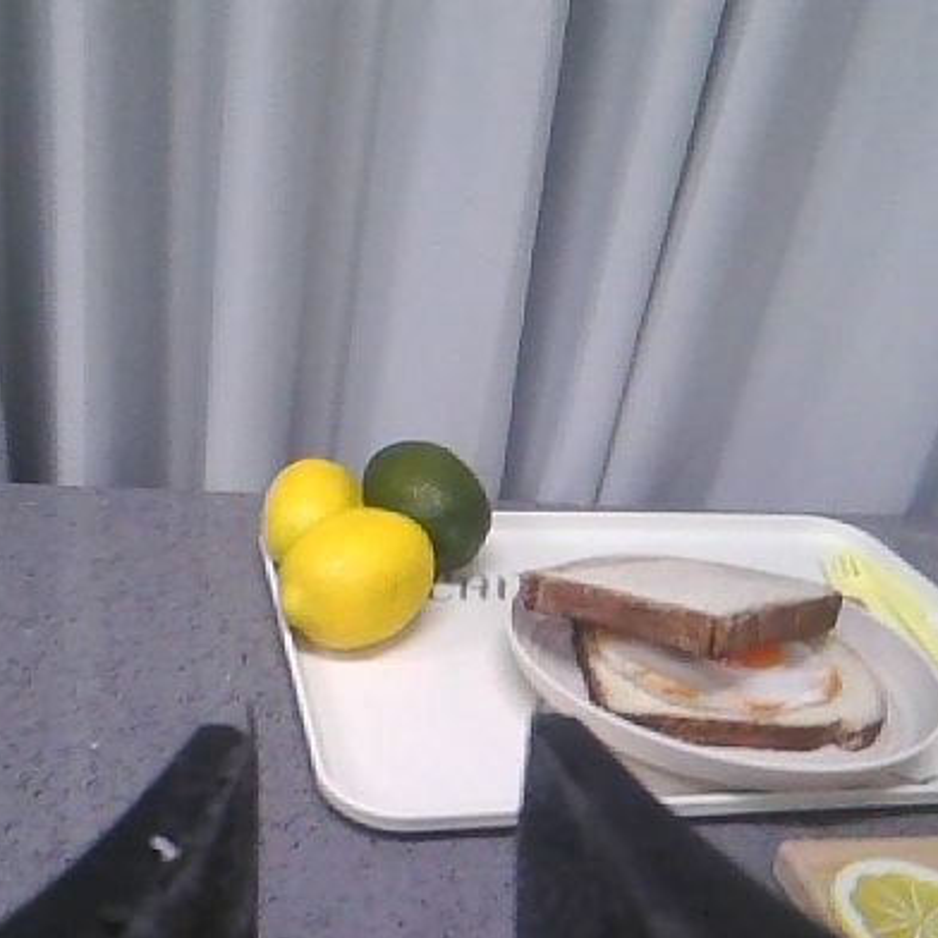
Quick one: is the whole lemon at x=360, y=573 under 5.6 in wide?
Yep.
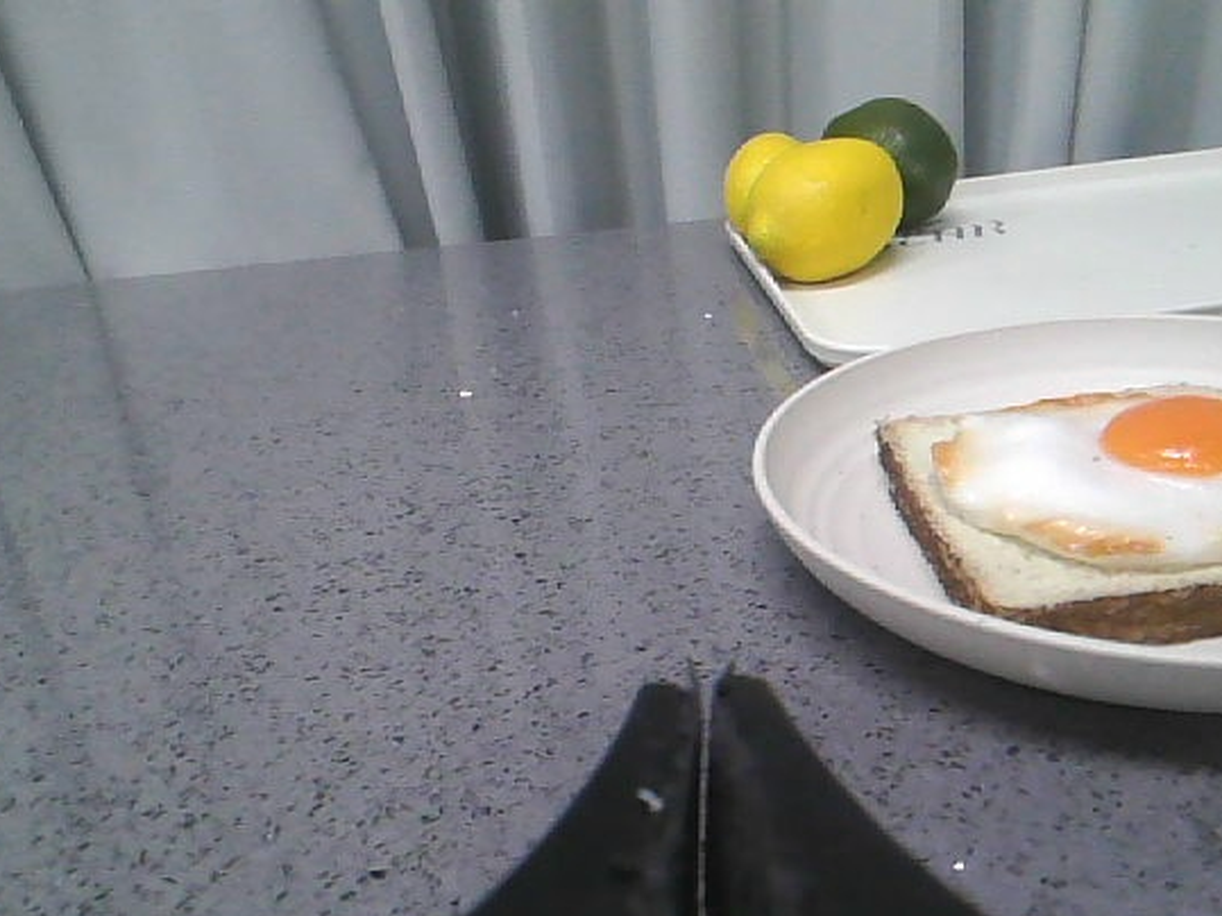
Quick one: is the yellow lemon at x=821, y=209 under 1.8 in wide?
Nope.
